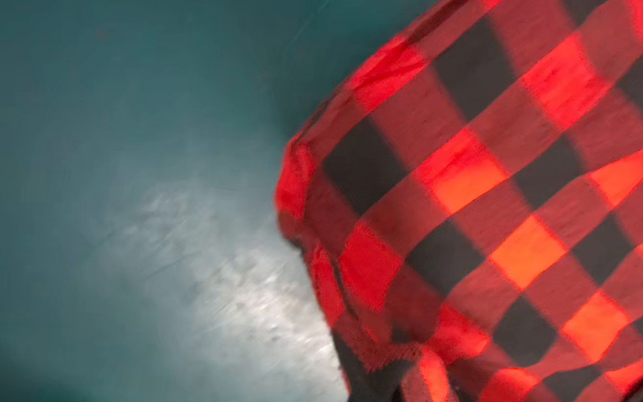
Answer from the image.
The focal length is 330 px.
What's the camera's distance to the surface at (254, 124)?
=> Somewhere near 7.2 in.
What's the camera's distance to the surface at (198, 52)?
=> Somewhere near 6.9 in.
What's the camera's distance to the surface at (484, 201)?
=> Somewhere near 7.0 in.
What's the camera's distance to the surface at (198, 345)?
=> Somewhere near 8.1 in.
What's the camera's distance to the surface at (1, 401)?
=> Somewhere near 8.1 in.
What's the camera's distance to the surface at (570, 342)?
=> Somewhere near 7.9 in.
